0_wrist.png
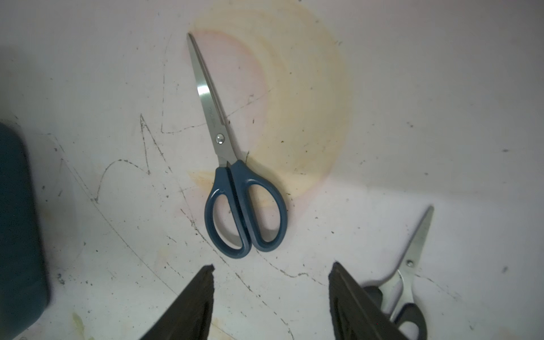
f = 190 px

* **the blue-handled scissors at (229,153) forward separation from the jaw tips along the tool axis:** 75 mm
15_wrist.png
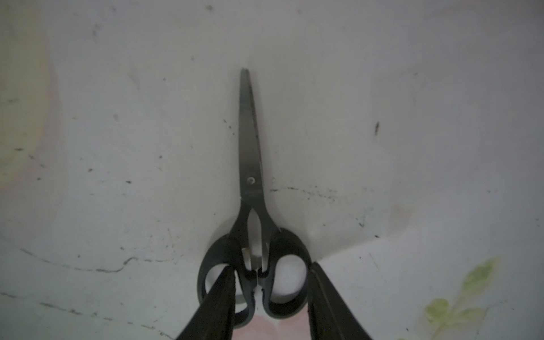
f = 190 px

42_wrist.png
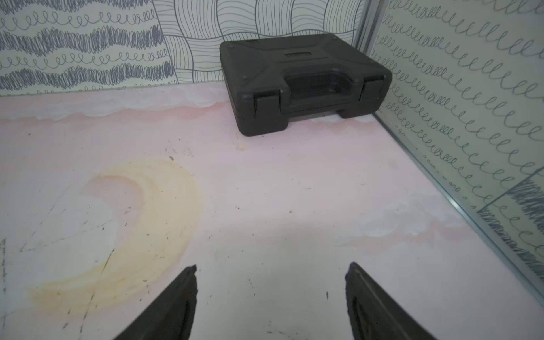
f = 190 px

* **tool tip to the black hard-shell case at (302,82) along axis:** 250 mm
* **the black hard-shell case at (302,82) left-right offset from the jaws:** right: 48 mm
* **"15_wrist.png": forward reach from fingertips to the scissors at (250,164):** 8 mm
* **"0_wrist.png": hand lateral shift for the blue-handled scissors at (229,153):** left: 32 mm
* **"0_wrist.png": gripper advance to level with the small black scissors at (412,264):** 30 mm
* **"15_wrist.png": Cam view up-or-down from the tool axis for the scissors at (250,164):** up
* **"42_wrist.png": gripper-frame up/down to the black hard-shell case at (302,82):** up: 66 mm
